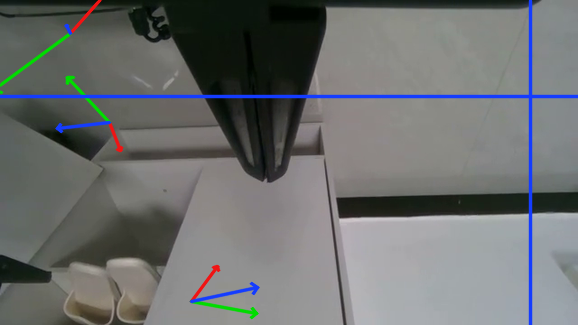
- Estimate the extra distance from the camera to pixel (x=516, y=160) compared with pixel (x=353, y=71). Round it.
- 5 inches
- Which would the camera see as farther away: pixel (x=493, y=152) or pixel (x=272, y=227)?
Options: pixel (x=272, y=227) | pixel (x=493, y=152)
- pixel (x=493, y=152)
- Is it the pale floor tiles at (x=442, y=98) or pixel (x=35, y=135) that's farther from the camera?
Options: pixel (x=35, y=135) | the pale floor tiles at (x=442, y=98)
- the pale floor tiles at (x=442, y=98)
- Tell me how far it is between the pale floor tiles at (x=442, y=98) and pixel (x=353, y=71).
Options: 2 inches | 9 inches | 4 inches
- 9 inches
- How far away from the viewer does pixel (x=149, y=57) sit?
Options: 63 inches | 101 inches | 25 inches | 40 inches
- 25 inches
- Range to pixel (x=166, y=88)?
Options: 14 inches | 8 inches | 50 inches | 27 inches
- 27 inches
